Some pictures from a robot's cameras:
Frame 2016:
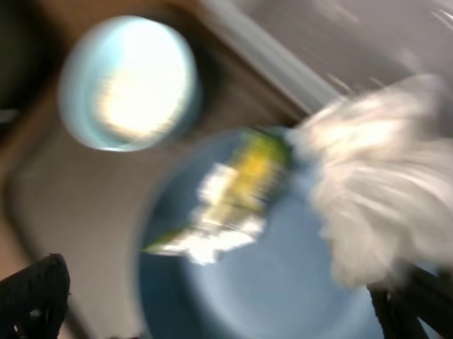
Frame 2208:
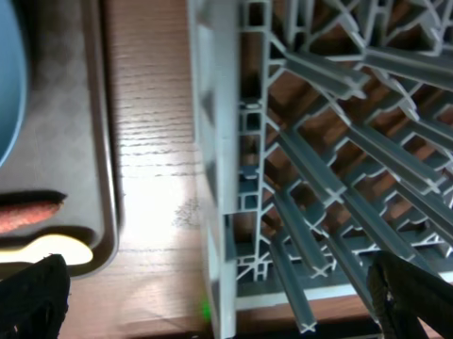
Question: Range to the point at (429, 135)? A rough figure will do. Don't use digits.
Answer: Twenty-two centimetres

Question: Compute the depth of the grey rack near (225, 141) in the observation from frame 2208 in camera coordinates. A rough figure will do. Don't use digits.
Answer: Twelve centimetres

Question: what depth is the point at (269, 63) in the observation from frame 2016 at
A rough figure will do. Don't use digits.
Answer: Twenty-seven centimetres

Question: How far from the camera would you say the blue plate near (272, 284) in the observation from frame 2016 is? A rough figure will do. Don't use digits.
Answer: Twenty-five centimetres

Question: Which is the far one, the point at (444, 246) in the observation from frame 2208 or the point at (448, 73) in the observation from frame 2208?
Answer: The point at (444, 246) in the observation from frame 2208

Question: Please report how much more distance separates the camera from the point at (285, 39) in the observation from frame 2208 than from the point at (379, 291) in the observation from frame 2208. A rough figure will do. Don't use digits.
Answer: Ten centimetres

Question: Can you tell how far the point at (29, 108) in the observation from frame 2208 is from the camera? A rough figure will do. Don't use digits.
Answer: Twenty centimetres

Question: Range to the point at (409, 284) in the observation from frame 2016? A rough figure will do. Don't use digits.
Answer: Eight centimetres

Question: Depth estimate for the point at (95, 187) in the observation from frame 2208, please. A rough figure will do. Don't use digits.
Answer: Twenty-three centimetres

